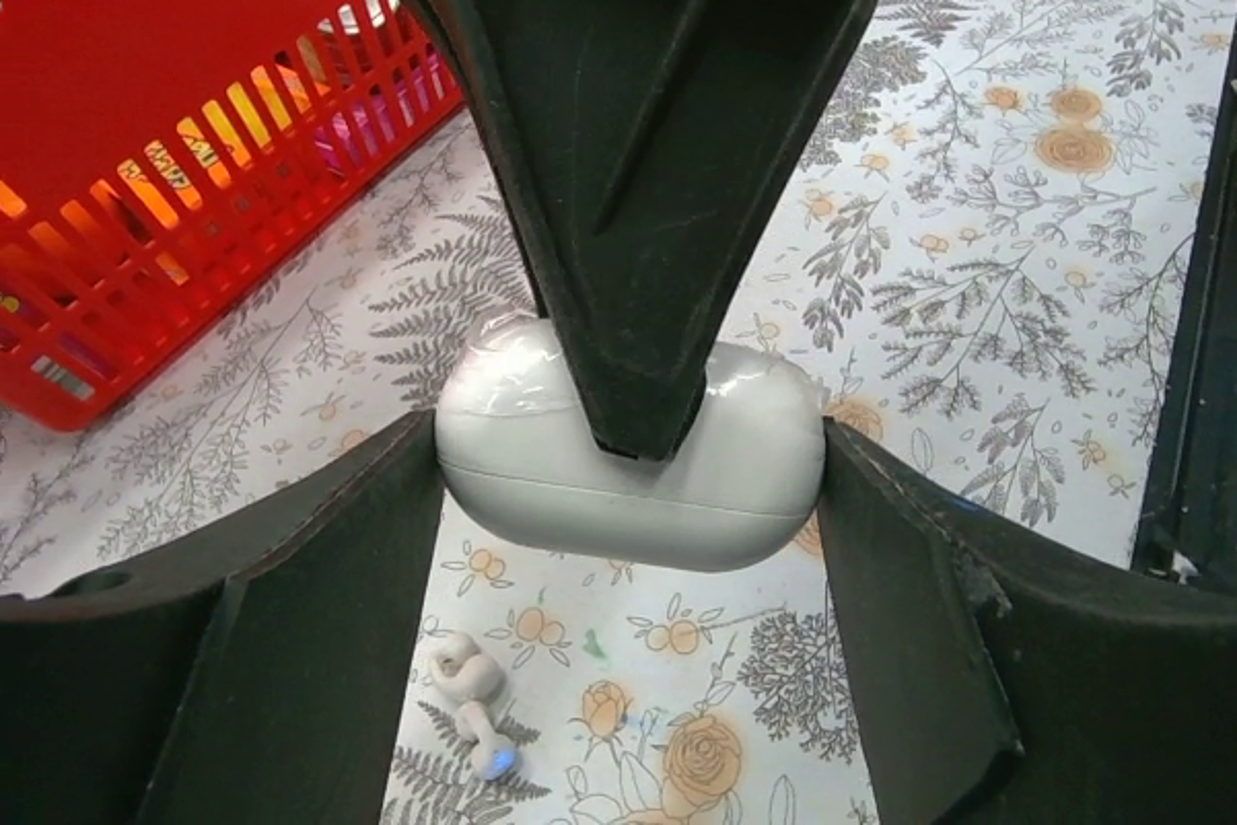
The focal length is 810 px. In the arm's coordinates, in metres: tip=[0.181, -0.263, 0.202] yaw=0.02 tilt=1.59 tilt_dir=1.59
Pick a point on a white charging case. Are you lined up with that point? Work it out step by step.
White charging case: pixel (527, 474)
Where the gripper would land if lowered vertically: (630, 436)
Error right in the image: about -0.014 m
Error up in the image: about -0.016 m
Image right, in the arm's axes = (cos(yaw), sin(yaw)) = (cos(0.02), sin(0.02)) = (1.000, 0.020)
Image up, in the arm's axes = (-sin(yaw), cos(yaw)) = (-0.020, 1.000)
Move = error right * image right + error up * image up = -0.014 * (1.000, 0.020) + (-0.016) * (-0.020, 1.000) = (-0.014, -0.016) m
Target = tip + move = (0.181, -0.263) + (-0.014, -0.016) = (0.167, -0.279) m
Distance to move = sqrt((-0.014)^2 + (-0.016)^2) = 0.021 m
Lined up (within 0.02 m)? 0.021 >= 0.02, so no
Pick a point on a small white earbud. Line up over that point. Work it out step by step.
Small white earbud: pixel (492, 758)
Where the gripper would land if lowered vertically: (630, 436)
Error right in the image: about -0.070 m
Error up in the image: about -0.015 m
Image right, in the arm's axes = (cos(yaw), sin(yaw)) = (cos(0.02), sin(0.02)) = (1.000, 0.020)
Image up, in the arm's axes = (-sin(yaw), cos(yaw)) = (-0.020, 1.000)
Move = error right * image right + error up * image up = -0.070 * (1.000, 0.020) + (-0.015) * (-0.020, 1.000) = (-0.070, -0.016) m
Target = tip + move = (0.181, -0.263) + (-0.070, -0.016) = (0.111, -0.279) m
Distance to move = sqrt((-0.070)^2 + (-0.016)^2) = 0.072 m
Lined up before the move (within 0.02 m)? 0.072 >= 0.02, so no
